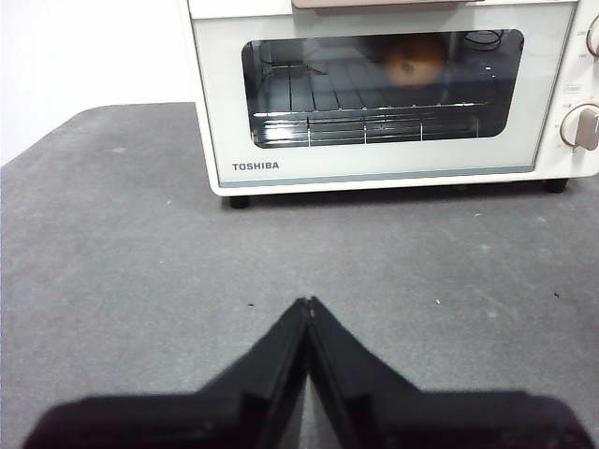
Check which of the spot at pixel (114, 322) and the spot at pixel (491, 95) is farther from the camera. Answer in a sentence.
The spot at pixel (491, 95) is farther.
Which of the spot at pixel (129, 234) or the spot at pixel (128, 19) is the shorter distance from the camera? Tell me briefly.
Should be the spot at pixel (129, 234).
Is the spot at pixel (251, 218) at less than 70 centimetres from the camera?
yes
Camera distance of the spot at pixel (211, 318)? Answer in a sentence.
I'd say 29.6 centimetres.
